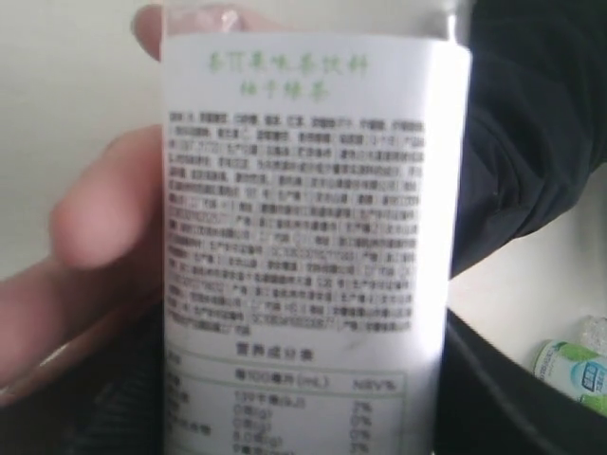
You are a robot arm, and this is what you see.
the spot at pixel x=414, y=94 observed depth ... 3 inches
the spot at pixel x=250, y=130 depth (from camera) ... 3 inches
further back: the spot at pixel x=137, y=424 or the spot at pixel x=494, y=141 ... the spot at pixel x=494, y=141
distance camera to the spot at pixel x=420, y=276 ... 3 inches
